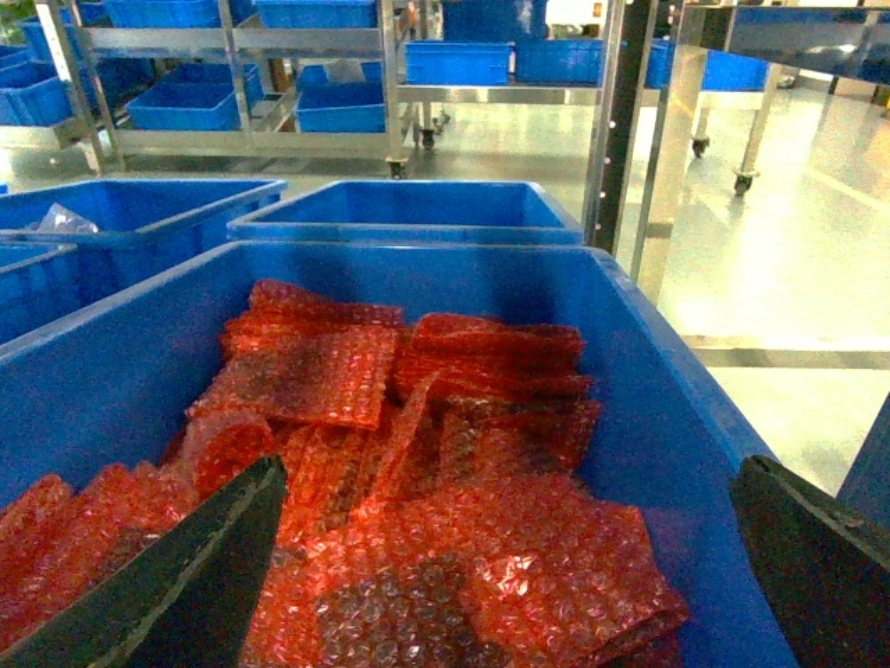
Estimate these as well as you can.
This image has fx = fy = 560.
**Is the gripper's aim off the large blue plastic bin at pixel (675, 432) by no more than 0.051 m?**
no

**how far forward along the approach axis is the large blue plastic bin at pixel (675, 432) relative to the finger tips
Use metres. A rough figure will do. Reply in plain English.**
About 0.13 m along the axis.

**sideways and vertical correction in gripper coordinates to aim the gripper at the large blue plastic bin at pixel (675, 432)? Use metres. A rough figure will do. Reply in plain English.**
The gripper should go 0.09 m to the right and 0.09 m down.

